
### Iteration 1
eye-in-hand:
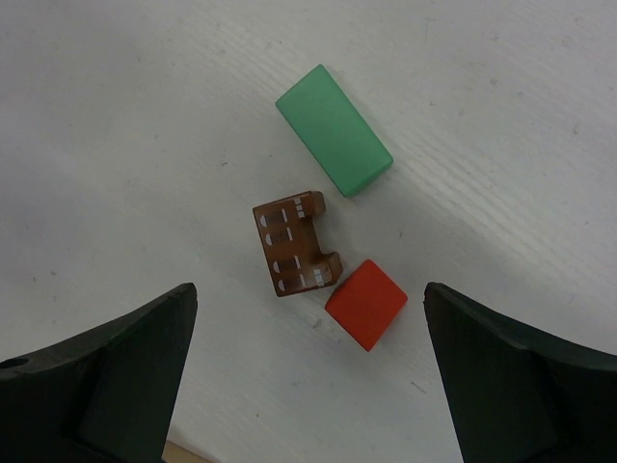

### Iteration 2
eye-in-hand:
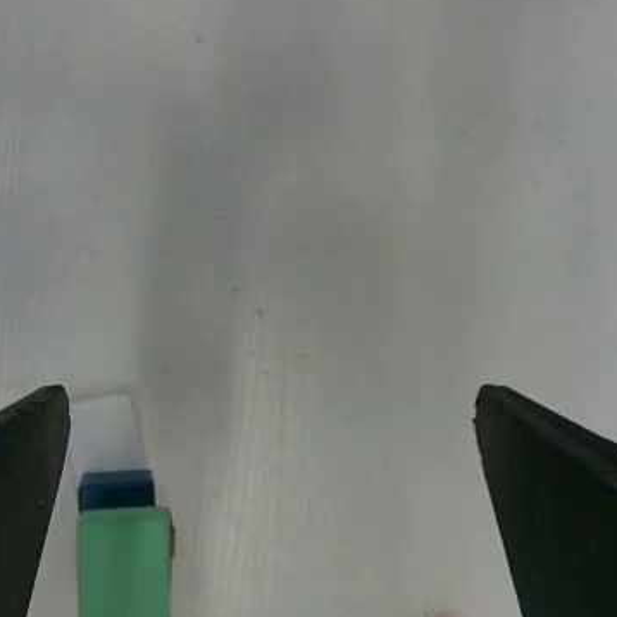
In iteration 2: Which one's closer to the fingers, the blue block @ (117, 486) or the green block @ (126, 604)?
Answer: Should be the green block.
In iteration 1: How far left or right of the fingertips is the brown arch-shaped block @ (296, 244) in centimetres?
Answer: Around 0.8cm left.
